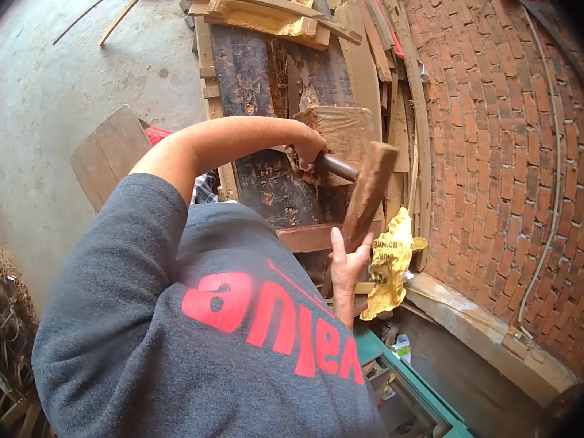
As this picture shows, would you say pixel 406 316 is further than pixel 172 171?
Yes

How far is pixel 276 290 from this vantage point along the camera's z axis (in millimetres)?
184

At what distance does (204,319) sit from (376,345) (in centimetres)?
181.8

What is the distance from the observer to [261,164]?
0.570 metres

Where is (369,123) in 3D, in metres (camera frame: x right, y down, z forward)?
(0.189, -0.231, 0.489)

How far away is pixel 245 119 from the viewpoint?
10.15 inches

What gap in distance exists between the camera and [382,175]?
1.071 ft

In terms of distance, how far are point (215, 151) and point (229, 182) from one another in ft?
1.314

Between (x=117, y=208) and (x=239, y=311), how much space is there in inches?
4.49

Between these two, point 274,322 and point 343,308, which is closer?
point 274,322

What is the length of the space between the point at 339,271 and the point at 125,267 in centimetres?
33.7

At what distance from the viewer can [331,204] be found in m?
0.690

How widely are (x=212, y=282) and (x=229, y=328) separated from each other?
4.2 cm

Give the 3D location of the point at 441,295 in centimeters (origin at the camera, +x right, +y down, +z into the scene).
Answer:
(110.2, 55.6, 131.0)

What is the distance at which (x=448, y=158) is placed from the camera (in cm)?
113.5

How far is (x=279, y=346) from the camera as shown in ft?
0.508

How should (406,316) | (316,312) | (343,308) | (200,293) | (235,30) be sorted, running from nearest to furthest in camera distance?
(200,293), (316,312), (343,308), (235,30), (406,316)

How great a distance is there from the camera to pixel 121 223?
11.8cm

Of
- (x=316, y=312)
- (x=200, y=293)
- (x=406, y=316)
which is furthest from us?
(x=406, y=316)

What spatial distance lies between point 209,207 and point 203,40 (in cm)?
53.0

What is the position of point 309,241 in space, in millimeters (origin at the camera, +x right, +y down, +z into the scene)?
(49, 64, 641)

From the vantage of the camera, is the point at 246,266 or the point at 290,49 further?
the point at 290,49

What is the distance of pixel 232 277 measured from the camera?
0.171 m
